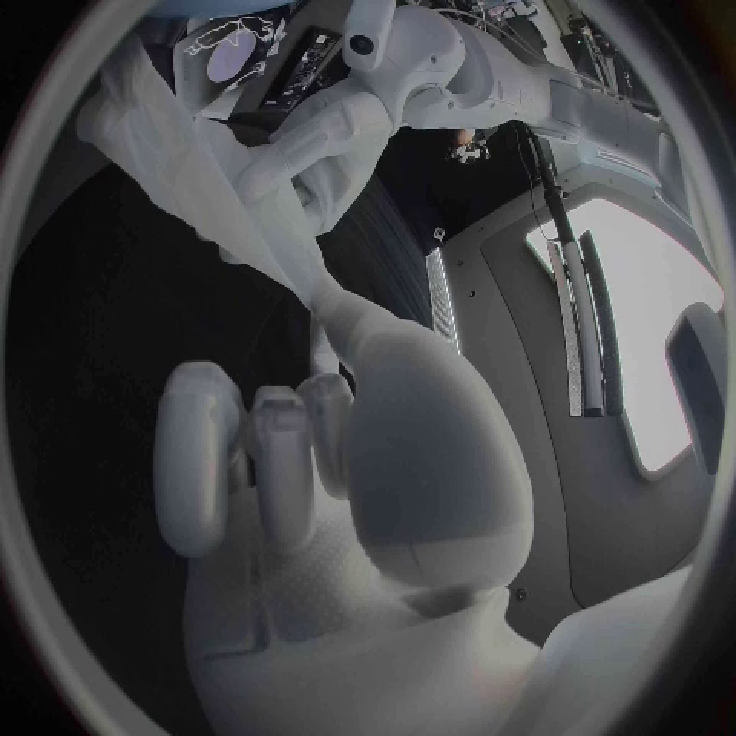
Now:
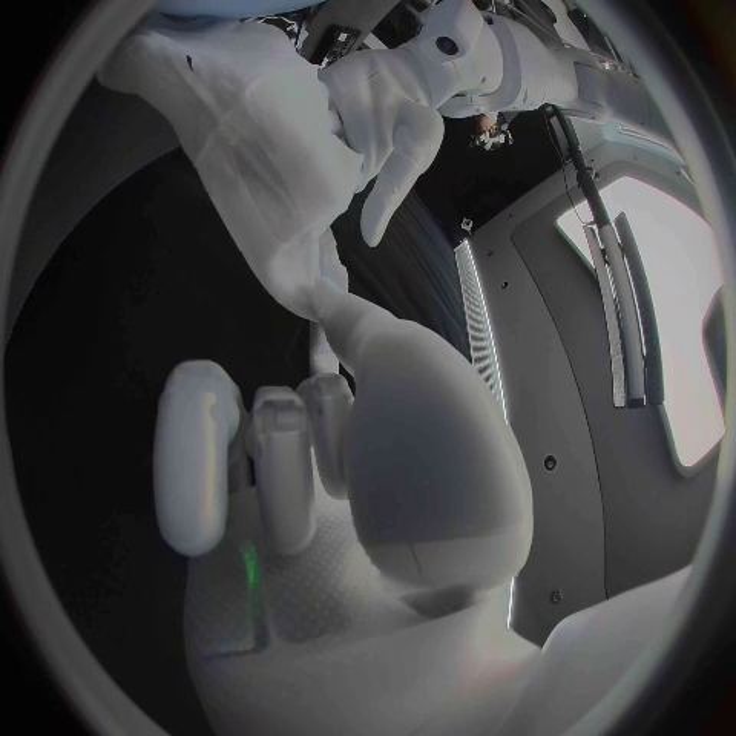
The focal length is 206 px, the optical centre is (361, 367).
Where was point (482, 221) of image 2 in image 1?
[454, 232]
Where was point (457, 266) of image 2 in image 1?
[428, 273]
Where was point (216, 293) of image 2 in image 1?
[181, 289]
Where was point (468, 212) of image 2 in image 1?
[441, 222]
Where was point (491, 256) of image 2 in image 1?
[461, 266]
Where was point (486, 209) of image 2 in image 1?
[459, 220]
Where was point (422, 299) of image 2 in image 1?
[389, 305]
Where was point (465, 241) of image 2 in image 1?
[436, 250]
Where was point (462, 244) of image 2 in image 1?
[433, 253]
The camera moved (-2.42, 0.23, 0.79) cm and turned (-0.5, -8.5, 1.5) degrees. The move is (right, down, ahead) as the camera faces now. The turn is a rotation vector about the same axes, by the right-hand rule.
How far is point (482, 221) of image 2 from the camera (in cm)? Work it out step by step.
Same point in image 1: (454, 232)
Lens distortion: too large to triangulate
Depth ≈ 220.0 cm
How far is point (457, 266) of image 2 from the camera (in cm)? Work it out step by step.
Same point in image 1: (428, 273)
Lens distortion: too large to triangulate
Depth ≈ 224.6 cm
